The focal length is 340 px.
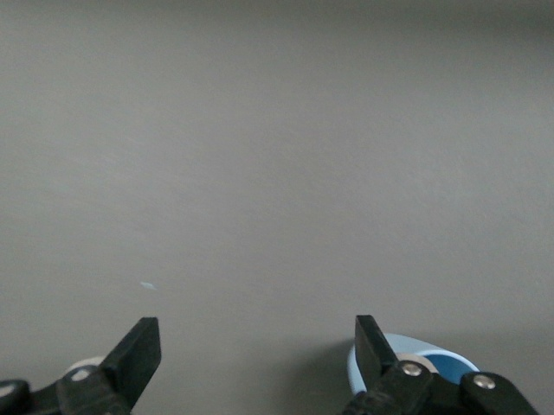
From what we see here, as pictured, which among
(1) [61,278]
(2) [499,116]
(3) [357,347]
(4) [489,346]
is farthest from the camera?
(2) [499,116]

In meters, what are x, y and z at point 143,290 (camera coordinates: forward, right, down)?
(0.306, -0.125, 0.073)

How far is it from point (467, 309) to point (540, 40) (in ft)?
1.023

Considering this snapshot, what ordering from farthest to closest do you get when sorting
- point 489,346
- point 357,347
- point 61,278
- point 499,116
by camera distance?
point 499,116, point 489,346, point 61,278, point 357,347

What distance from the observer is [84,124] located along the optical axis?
0.322m

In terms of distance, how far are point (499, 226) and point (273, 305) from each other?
0.244 meters

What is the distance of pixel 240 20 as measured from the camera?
1.146 ft

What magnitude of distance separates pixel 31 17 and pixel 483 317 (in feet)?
1.760

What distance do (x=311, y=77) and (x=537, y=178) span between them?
261 millimetres

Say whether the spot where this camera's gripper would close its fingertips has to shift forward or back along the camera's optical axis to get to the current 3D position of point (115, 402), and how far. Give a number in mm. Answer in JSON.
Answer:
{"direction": "back", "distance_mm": 80}

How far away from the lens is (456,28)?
1.206ft

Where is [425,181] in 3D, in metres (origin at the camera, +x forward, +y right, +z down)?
(0.341, 0.149, -0.030)

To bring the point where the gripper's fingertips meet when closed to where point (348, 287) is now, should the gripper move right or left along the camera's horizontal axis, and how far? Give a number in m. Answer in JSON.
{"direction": "right", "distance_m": 0.076}

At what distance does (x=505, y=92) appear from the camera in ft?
1.186

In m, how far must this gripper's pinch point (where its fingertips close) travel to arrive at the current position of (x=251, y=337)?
0.154

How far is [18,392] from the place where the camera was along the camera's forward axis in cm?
9.6

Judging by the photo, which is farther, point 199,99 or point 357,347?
point 199,99

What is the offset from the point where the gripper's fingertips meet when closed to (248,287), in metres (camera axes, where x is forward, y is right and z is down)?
(0.150, -0.018, 0.009)

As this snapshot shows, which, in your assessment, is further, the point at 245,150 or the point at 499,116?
the point at 499,116

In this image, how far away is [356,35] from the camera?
1.171 ft

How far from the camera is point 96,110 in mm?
325

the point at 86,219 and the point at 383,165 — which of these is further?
the point at 383,165

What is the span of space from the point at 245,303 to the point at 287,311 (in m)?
0.040

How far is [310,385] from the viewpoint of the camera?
0.306m

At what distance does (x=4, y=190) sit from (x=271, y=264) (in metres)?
0.256

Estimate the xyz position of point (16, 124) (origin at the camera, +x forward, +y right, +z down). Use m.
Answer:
(0.317, -0.251, -0.082)

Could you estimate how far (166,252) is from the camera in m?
0.312
